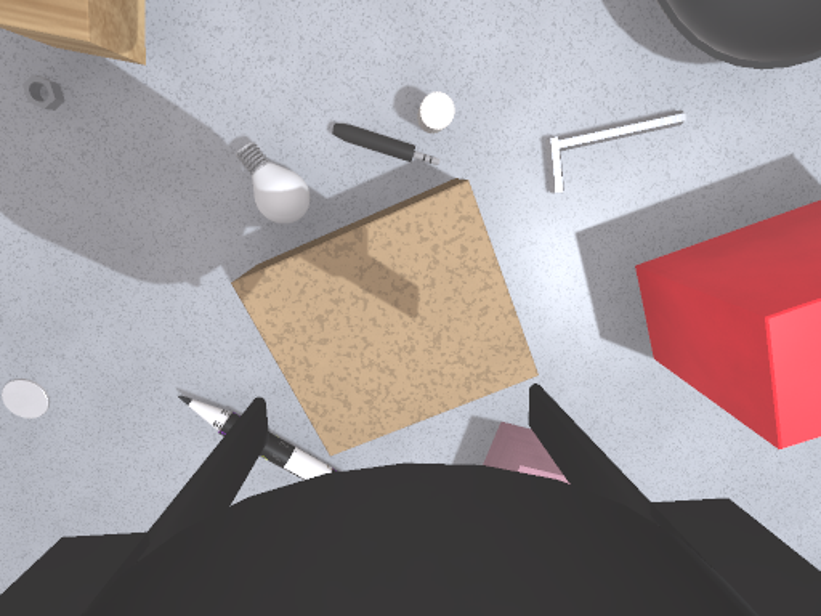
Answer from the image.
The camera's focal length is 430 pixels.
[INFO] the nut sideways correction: Left 0.17 m
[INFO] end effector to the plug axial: 0.09 m
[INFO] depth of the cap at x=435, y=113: 0.20 m
